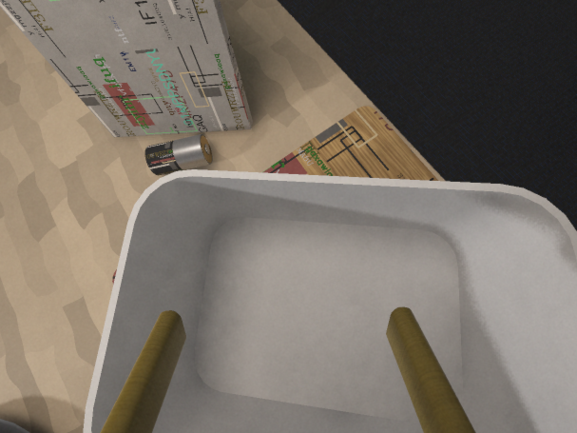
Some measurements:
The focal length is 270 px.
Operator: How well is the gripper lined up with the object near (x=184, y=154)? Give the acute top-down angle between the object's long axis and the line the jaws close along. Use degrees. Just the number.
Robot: 9
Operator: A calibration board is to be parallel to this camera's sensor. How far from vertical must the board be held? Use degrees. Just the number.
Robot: 76
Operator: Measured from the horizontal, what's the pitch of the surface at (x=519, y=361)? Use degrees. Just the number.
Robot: 90
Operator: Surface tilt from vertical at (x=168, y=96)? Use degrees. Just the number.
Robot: 18
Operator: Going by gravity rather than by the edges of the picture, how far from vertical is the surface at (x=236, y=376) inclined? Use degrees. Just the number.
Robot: 90
